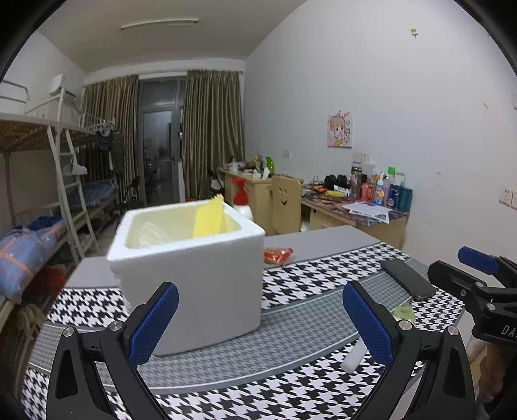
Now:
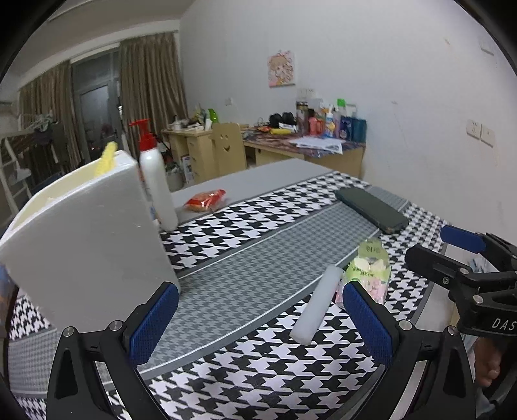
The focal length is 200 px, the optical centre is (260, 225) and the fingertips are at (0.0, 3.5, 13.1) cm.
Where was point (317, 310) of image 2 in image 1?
[360, 351]
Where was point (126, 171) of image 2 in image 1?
[259, 236]
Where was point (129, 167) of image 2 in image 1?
[261, 233]
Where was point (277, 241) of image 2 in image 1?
[334, 299]
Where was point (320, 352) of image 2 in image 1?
[359, 379]
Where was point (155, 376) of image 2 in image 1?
[231, 386]
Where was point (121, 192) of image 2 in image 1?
[250, 250]
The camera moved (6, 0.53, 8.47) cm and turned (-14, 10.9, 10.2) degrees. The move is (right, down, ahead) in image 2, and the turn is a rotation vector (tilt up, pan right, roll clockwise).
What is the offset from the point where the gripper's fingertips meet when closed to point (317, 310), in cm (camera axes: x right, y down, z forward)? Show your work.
Same point in image 1: (360, 351)
Lens distortion: too large to triangulate
Depth by eye ≈ 18.5 cm
Right of the camera ≈ 5.9 cm
Down from the camera ≈ 8.8 cm
Offset = (right, down, depth) − fingertips = (5.9, 8.8, 18.5) − (0.0, 3.5, 13.1) = (5.9, 5.3, 5.4) cm
Between the fingers? no
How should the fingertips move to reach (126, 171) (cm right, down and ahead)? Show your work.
Same point in image 1: (259, 236)
Lens distortion: too large to triangulate
Depth by eye ≈ 12.6 cm
Right of the camera ≈ -10.4 cm
Down from the camera ≈ -4.2 cm
Offset = (right, down, depth) − fingertips = (-10.4, -4.2, 12.6) − (0.0, 3.5, 13.1) = (-10.4, -7.7, -0.5) cm
Between the fingers? no
